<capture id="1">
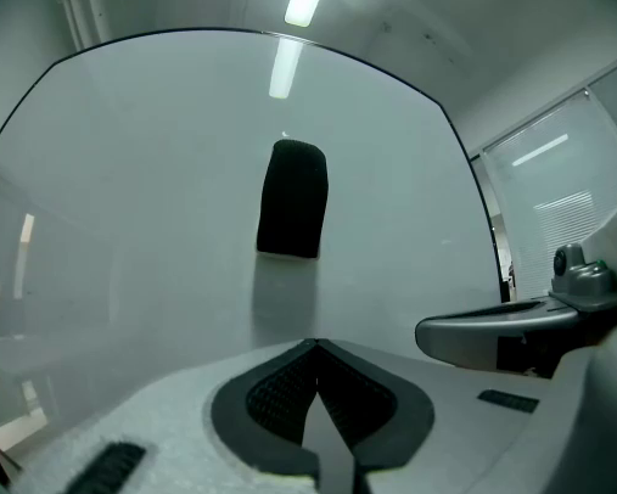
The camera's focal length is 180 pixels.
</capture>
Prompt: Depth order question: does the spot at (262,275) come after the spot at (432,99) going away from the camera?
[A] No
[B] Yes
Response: [A]

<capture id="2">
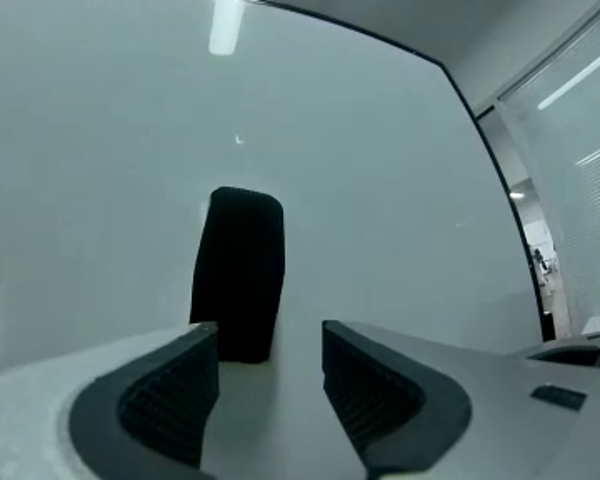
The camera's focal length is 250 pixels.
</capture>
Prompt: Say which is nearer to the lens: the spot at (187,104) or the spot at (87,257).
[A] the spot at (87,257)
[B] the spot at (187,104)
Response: [A]

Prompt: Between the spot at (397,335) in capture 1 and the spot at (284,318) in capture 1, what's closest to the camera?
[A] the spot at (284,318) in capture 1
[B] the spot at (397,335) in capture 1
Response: [A]

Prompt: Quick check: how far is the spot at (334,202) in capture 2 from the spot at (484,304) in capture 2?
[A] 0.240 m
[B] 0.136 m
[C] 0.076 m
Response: [A]

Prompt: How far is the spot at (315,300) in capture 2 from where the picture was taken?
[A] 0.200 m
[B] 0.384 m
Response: [A]

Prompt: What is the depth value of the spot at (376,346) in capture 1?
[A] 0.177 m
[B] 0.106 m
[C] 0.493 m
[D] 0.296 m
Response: [A]

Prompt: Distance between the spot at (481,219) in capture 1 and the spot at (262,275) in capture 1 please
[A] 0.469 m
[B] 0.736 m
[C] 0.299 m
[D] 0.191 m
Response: [A]

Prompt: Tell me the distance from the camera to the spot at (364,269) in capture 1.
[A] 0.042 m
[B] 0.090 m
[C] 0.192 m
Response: [C]

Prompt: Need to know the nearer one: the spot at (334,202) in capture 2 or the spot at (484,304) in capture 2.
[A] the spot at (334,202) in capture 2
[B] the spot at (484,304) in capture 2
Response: [A]

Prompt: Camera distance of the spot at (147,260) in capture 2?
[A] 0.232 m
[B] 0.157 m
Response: [B]

